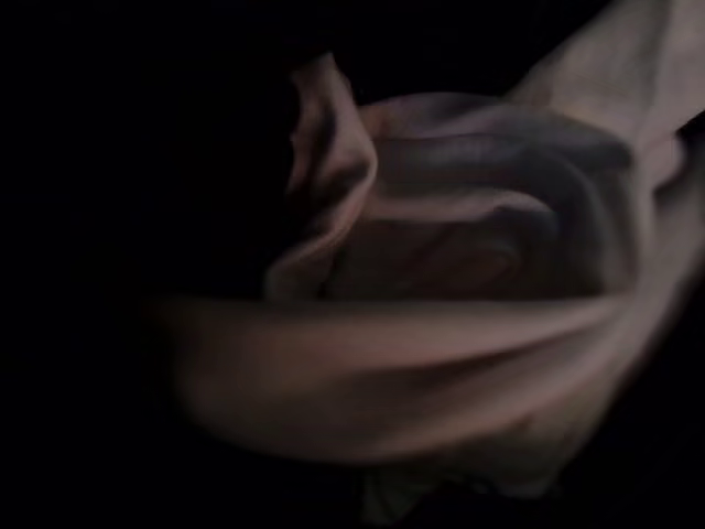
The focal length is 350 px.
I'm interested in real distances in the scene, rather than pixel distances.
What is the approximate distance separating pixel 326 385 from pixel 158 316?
49 millimetres

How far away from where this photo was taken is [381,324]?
89 millimetres

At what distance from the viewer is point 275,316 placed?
0.089 m

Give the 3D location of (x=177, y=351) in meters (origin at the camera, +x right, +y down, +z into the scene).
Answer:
(-0.041, 0.018, 0.090)

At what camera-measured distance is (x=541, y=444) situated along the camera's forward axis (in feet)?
0.310

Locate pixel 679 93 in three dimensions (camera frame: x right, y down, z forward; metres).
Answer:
(0.132, -0.072, 0.131)

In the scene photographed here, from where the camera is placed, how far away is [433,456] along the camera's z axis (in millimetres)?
91

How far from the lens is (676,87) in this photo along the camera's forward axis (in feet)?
0.430

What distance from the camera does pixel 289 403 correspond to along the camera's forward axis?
0.275ft

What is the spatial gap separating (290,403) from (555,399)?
7.2 centimetres

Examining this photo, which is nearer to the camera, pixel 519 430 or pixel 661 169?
pixel 519 430

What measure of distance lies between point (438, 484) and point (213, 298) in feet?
0.259

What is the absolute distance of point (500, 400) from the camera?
0.091 metres

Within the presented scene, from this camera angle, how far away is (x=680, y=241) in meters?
0.122

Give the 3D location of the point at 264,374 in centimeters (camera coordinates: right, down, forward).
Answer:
(-1.7, 2.2, 8.4)

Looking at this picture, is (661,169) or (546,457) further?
(661,169)

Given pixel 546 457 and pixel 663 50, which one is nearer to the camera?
pixel 546 457

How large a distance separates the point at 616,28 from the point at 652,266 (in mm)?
89

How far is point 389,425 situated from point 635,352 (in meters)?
0.084

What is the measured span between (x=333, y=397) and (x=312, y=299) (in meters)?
0.035

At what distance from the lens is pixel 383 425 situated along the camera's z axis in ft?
0.280
